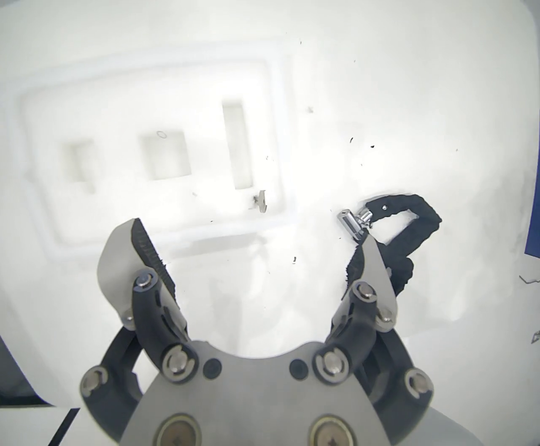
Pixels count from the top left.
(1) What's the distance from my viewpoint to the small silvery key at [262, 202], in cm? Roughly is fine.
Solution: 24 cm
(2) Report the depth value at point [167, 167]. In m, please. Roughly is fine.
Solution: 0.22 m
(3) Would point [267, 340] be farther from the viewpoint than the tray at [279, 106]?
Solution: Yes
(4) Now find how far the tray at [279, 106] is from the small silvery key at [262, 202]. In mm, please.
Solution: 108 mm
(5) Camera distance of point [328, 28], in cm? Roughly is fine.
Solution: 24 cm
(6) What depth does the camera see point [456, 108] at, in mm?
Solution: 284 mm
